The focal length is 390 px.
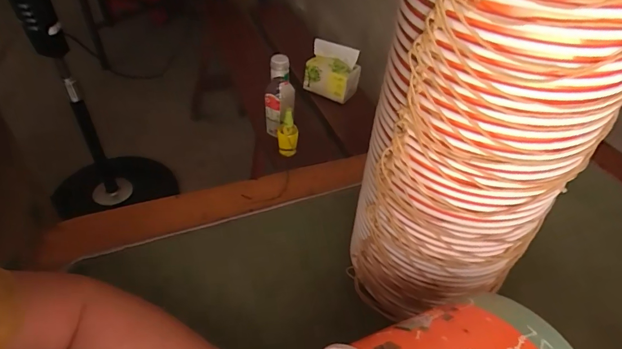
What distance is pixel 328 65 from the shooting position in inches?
41.03

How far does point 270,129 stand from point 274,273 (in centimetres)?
55.0

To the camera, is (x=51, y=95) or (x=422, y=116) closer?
(x=422, y=116)

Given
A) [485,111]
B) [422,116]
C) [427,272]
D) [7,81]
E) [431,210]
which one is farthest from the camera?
[7,81]

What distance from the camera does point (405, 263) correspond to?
36.9cm

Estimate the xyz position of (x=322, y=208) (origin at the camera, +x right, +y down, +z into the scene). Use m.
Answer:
(0.015, 0.043, 0.499)

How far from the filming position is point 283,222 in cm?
48.6

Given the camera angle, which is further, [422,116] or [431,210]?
[431,210]

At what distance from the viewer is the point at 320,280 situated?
0.444 meters

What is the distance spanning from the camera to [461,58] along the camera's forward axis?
234 millimetres

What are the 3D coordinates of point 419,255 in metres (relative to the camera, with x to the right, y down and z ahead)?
(0.097, 0.073, 0.352)

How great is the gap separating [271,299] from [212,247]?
93mm

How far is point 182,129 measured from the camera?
69.52 inches

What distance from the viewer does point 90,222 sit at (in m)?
0.503

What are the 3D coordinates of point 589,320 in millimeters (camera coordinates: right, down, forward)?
(299, 157, 422)

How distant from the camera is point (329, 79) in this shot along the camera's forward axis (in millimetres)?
1030

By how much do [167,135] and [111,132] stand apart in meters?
0.242

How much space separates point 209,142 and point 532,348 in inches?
64.19

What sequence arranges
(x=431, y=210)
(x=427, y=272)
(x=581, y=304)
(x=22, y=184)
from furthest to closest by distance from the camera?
1. (x=22, y=184)
2. (x=581, y=304)
3. (x=427, y=272)
4. (x=431, y=210)

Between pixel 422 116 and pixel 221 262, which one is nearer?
pixel 422 116

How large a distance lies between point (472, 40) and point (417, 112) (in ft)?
0.210

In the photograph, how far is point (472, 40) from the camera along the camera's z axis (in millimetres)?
222

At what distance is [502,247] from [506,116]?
5.33 inches
